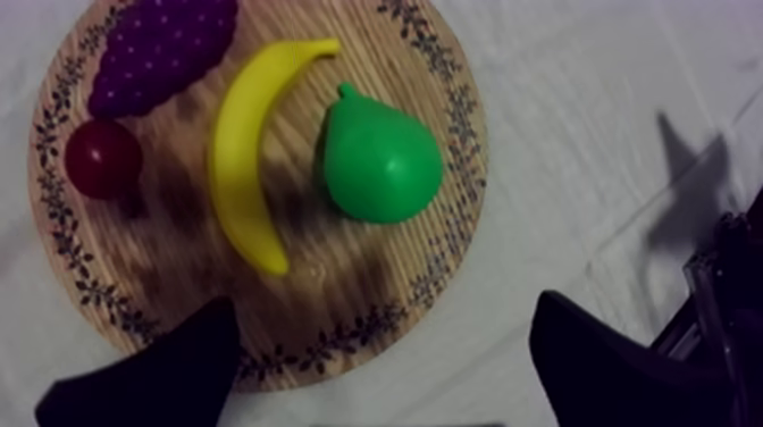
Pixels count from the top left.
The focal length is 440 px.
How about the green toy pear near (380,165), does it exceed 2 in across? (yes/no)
yes

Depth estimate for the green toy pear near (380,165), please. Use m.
Its depth is about 0.238 m.

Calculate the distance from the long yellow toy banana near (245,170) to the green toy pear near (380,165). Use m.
~0.078 m

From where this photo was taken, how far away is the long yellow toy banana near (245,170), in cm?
24.4 cm, roughly.

